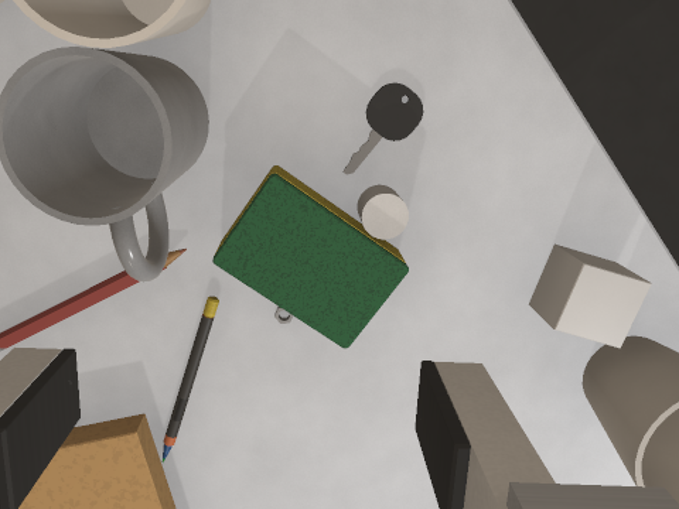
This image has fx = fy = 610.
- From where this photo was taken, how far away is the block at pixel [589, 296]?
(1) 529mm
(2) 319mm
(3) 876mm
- (2) 319mm
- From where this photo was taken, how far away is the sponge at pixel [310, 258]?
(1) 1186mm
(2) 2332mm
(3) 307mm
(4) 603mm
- (3) 307mm
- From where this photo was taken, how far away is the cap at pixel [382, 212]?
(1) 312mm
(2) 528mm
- (1) 312mm
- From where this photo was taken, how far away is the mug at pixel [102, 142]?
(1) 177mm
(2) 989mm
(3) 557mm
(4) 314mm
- (4) 314mm
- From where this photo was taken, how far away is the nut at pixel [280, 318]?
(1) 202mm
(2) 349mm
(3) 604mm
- (2) 349mm
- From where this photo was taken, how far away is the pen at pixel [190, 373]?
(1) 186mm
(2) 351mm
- (2) 351mm
